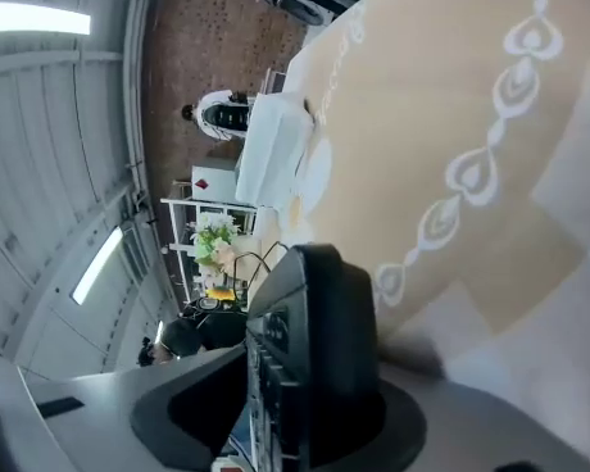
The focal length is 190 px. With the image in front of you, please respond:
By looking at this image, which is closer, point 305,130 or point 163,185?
point 305,130

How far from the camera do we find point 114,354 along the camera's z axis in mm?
2129

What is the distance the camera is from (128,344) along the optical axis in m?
2.81

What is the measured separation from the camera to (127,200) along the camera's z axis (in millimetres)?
2637

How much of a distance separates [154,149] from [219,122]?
1.79 m

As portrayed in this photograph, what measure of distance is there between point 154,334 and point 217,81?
5839mm

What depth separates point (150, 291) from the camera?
3850mm

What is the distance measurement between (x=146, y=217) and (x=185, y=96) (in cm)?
229.0

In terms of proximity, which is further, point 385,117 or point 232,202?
point 232,202

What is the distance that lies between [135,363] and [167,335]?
386.2 cm

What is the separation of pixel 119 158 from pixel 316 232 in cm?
384.2

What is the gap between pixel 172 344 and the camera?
109.4cm

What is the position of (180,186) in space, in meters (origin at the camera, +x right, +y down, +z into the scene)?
(-2.002, -0.910, 3.055)

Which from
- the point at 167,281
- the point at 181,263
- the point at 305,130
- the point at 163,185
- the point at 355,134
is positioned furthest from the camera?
the point at 167,281

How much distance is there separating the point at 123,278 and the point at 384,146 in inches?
171.11

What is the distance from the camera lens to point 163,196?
125.27 inches

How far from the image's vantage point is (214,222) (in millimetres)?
433

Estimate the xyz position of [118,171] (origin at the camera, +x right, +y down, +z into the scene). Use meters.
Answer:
(-2.867, -1.153, 2.418)

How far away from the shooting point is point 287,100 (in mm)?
195

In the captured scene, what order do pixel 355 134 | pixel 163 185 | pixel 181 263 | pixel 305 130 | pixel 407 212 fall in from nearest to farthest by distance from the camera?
pixel 407 212 → pixel 355 134 → pixel 305 130 → pixel 163 185 → pixel 181 263

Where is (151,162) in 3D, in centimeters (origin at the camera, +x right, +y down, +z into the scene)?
(-240.8, -132.3, 274.3)

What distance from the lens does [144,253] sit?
126.09 inches

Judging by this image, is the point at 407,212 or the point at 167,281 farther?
the point at 167,281
